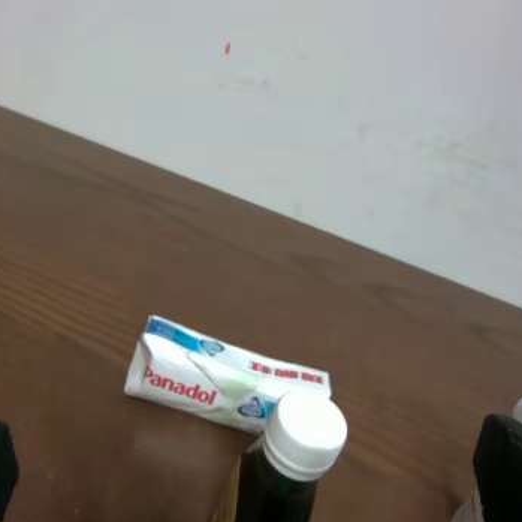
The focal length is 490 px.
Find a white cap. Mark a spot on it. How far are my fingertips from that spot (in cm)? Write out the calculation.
Where the fingertips would meet: at (229, 442), depth ≈ 9.5 cm
White cap: at (305, 434), depth ≈ 18.3 cm
Ahead = object depth - fingertip depth = 18.3 - 9.5 = 8.8 cm
Right of the fingertips ≈ 2.8 cm
Down from the fingertips ≈ 2.8 cm
Straight-line distance = √(ahead² + right² + down²) = √(8.8² + 2.8² + 2.8²) = 9.6 cm
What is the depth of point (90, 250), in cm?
44.5
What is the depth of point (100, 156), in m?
0.63
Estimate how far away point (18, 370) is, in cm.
31.0
